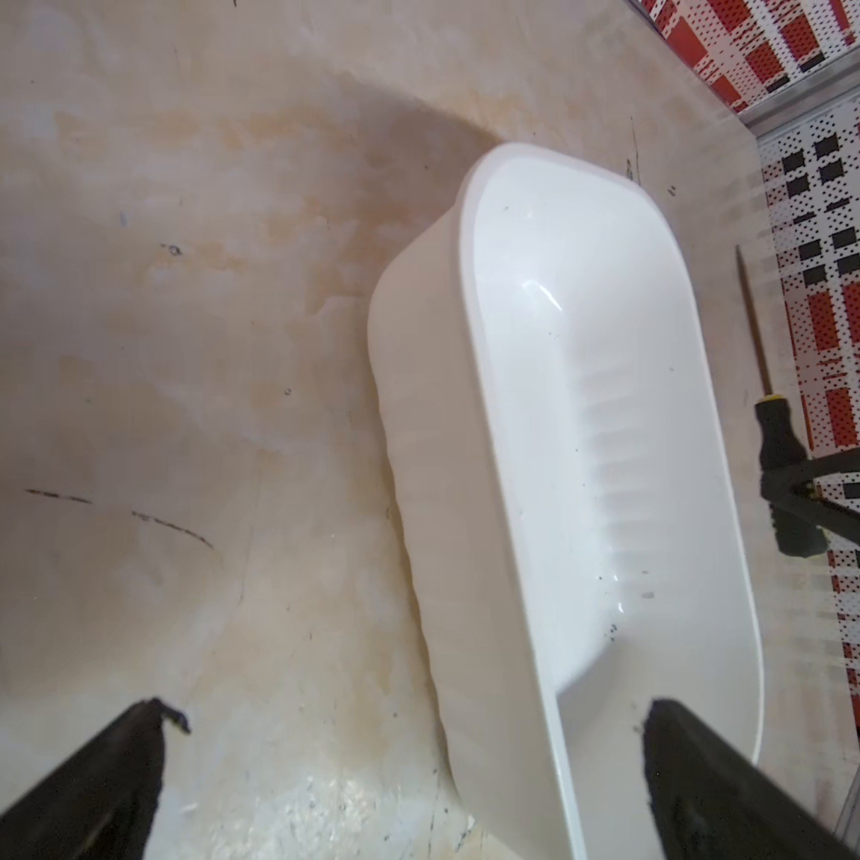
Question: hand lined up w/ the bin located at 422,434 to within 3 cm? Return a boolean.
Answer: true

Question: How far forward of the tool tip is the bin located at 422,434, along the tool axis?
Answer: 89 mm

